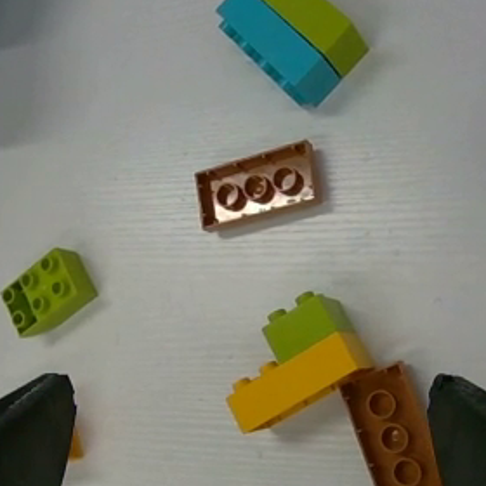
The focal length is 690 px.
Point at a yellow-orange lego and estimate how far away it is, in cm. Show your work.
Pixel: (290, 384)
Edges: (235, 414), (361, 344)
Size in pixels = √((361 - 235)² + (414 - 344)²) = 144 px
Actual size ≈ 6.6 cm
Distance from the camera = focal length · actual size / size in pixels = 690 · 6.6 / 144 = 31.6 cm
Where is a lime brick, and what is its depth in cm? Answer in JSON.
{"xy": [301, 6], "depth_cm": 32.2}
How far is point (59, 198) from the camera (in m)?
0.410
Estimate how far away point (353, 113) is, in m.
0.340
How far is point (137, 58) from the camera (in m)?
0.396
